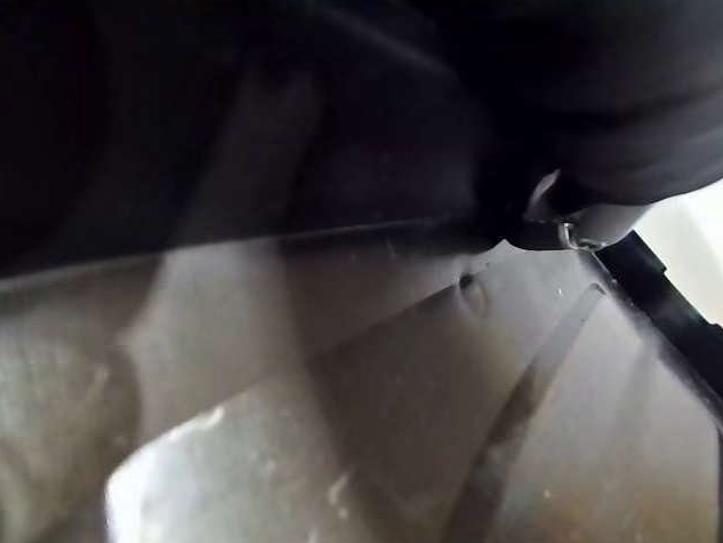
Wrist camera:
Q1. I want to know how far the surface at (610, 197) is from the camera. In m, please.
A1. ~0.09 meters.

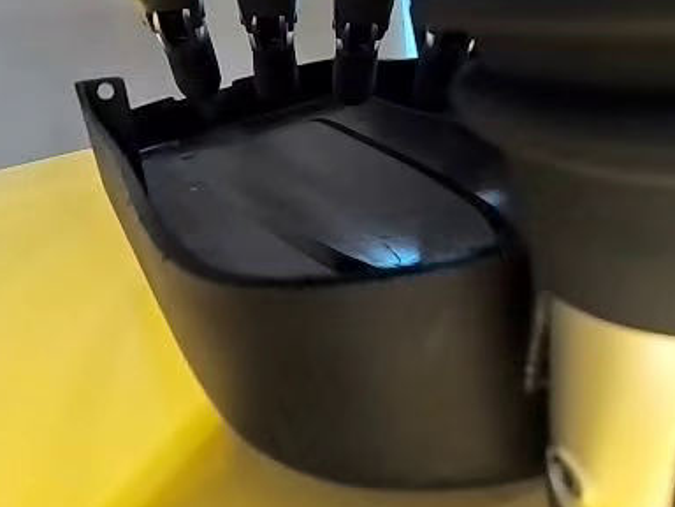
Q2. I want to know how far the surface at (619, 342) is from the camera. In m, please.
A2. ~0.07 meters.

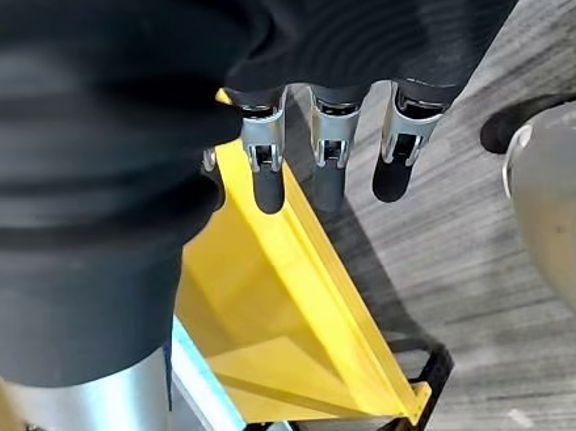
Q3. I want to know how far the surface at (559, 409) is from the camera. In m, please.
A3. ~0.64 meters.

